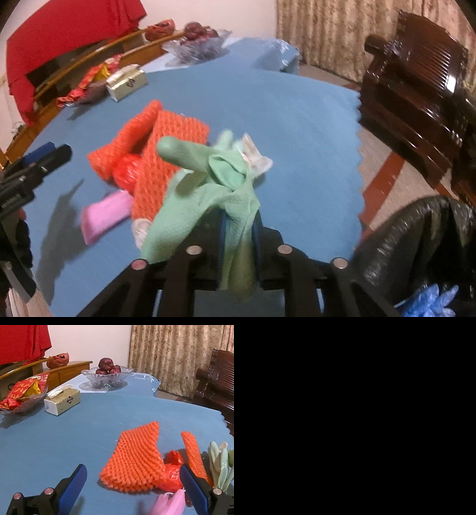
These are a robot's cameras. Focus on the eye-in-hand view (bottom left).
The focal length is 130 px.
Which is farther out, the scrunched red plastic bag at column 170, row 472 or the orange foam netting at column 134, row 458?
The orange foam netting, I'd say.

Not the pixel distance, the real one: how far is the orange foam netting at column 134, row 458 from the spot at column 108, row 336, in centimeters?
219.2 cm or so.

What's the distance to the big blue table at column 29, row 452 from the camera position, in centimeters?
25.8 cm.

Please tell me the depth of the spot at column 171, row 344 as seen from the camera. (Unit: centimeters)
Roughly 172.5 cm from the viewpoint.

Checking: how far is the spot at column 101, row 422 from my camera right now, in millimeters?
About 358 mm.

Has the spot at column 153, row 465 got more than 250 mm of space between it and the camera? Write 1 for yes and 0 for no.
0

